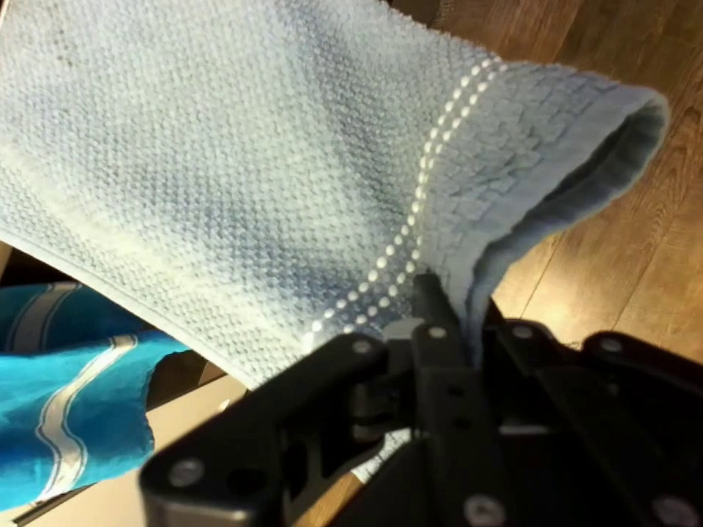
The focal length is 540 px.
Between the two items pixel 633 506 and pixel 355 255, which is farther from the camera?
pixel 355 255

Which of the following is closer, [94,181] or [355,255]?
[355,255]

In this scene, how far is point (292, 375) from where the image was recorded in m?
0.11

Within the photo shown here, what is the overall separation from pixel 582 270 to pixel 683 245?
6.43 inches

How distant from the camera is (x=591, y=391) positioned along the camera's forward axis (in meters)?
0.10

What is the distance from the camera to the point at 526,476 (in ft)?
0.28

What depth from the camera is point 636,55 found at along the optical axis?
2.968ft

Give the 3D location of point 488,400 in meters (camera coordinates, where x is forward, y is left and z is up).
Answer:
(0.097, -0.025, -0.025)

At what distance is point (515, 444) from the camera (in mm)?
93

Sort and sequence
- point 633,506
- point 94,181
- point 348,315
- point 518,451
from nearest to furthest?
point 633,506
point 518,451
point 348,315
point 94,181

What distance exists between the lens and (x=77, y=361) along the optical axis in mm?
418

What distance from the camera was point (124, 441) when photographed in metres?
0.52

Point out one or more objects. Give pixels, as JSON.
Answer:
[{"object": "towel", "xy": [214, 139]}]

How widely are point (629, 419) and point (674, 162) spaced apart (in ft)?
3.18

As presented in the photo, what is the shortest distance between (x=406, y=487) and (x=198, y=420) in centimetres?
85.2

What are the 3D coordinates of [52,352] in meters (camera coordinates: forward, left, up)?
(0.388, 0.215, -0.064)

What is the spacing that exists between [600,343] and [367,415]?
5.6 cm

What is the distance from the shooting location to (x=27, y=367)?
37.5cm
